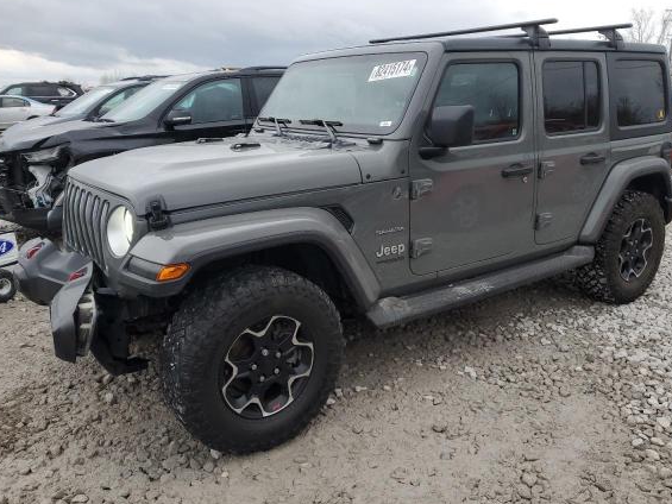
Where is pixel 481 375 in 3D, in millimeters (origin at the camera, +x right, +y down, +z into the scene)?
(910, 771, 3652)

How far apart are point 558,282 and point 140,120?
4.65 m

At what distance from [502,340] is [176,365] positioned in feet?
7.88

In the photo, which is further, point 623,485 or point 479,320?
point 479,320

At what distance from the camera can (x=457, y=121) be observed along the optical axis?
300cm

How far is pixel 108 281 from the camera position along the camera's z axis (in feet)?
9.26

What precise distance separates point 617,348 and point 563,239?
0.83 m

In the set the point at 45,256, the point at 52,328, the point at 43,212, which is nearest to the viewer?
the point at 52,328

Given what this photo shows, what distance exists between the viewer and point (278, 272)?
283 centimetres

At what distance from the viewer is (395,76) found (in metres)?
3.38

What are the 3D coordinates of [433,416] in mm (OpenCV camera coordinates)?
(541, 913, 3235)

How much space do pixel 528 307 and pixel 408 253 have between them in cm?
183

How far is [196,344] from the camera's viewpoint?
2.58 m

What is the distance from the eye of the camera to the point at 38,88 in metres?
20.5

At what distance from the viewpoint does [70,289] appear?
8.92 ft

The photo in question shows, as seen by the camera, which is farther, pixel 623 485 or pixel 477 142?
pixel 477 142

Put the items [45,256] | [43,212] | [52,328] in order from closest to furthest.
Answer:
1. [52,328]
2. [45,256]
3. [43,212]

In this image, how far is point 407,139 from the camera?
10.4 ft

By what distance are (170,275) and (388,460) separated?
1.39 m

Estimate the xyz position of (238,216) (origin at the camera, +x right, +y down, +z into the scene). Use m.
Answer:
(-0.45, -0.16, 2.70)

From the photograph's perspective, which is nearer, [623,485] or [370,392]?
[623,485]

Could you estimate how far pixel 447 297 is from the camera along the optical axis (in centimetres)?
347

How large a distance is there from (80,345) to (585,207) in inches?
136
